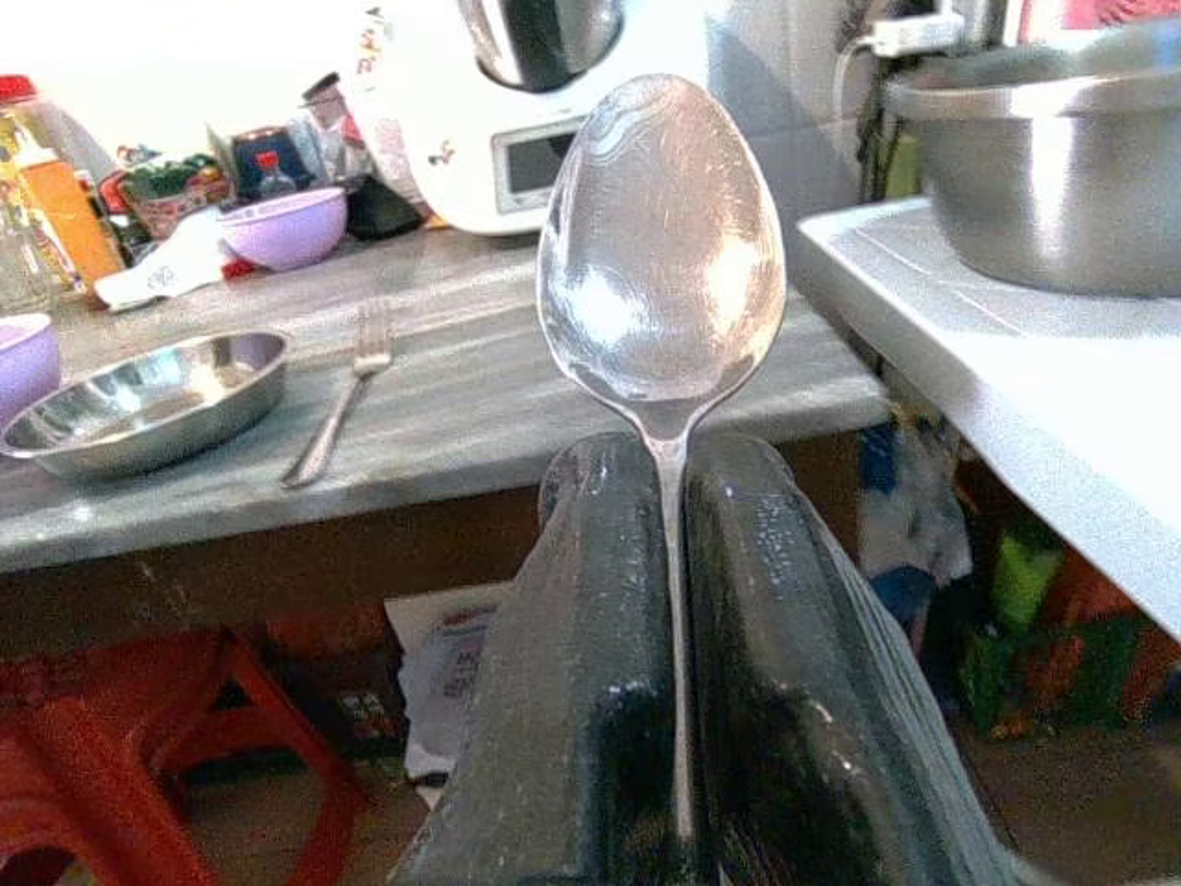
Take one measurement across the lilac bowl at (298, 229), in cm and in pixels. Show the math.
Actual size ~ 12.5 cm
Opposite edges: (229, 245), (346, 218)
Size in the image = sqrt((346 - 229)**2 + (245 - 218)**2) = 120 px
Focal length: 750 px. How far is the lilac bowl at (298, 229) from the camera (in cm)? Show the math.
Depth = focal length * actual size / size in the image = 750 * 12.5 / 120 = 78.1 cm
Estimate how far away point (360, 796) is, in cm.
104.1
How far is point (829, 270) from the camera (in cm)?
54.2
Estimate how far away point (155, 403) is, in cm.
46.9
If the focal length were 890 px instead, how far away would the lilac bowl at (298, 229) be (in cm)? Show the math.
Depth = focal length * actual size / size in the image = 890 * 12.5 / 120 = 92.7 cm
